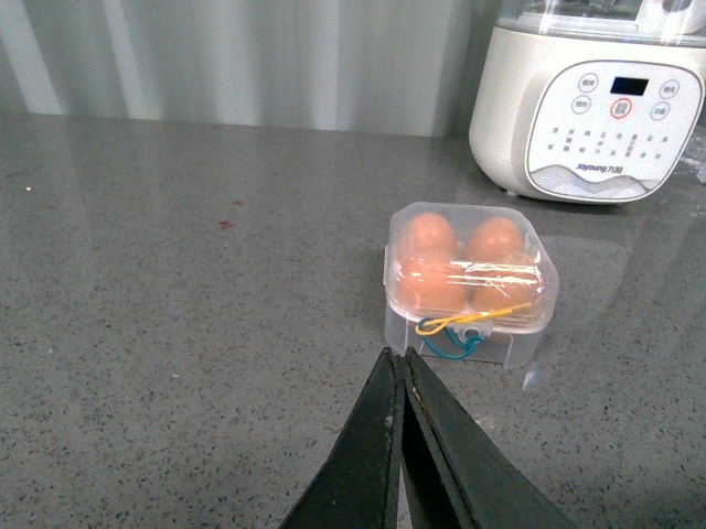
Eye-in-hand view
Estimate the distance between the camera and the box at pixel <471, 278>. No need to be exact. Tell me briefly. I'd estimate 10 inches.
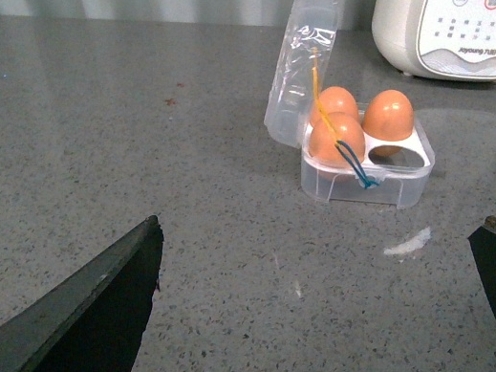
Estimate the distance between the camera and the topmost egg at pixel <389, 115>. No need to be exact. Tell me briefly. I'd estimate 12 inches.
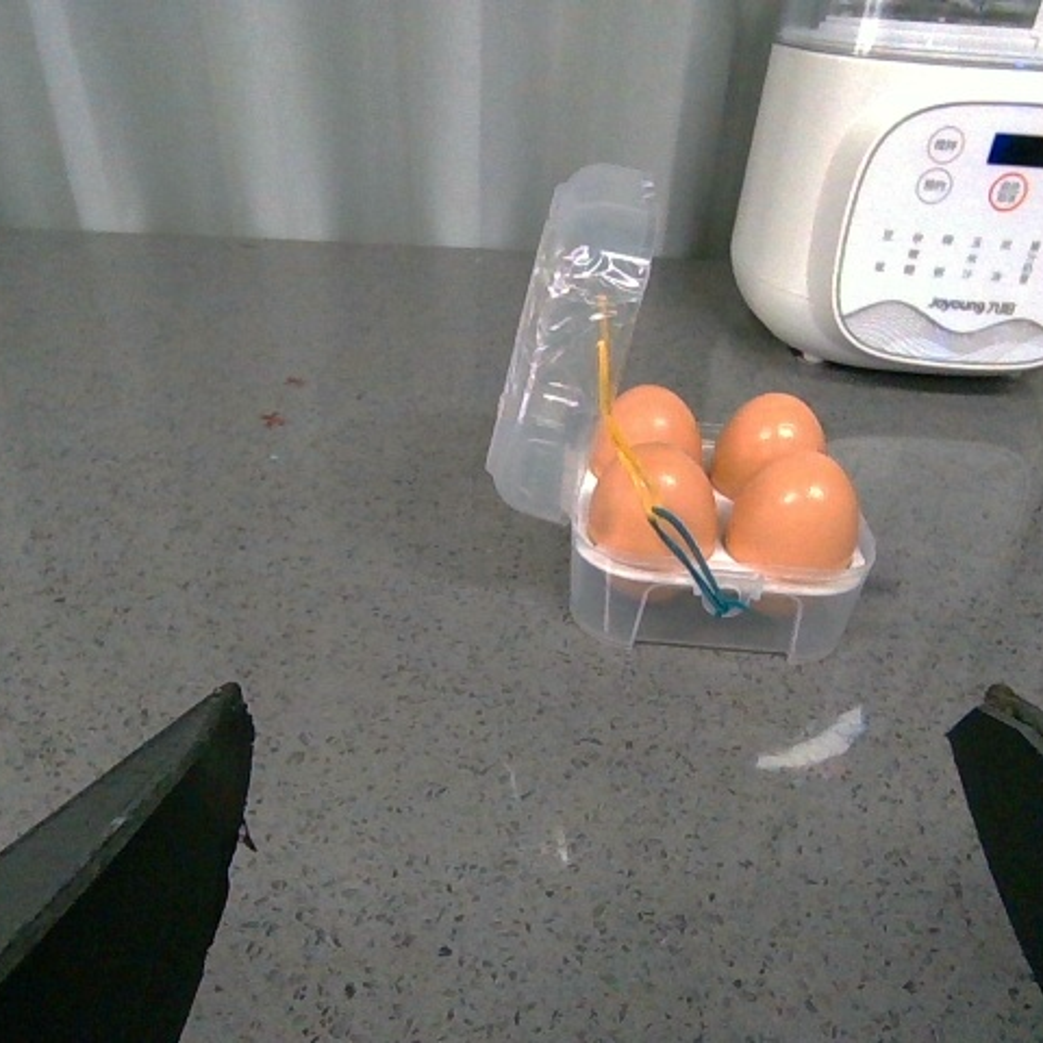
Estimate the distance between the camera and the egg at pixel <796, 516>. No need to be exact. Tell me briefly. I'd estimate 10 inches.
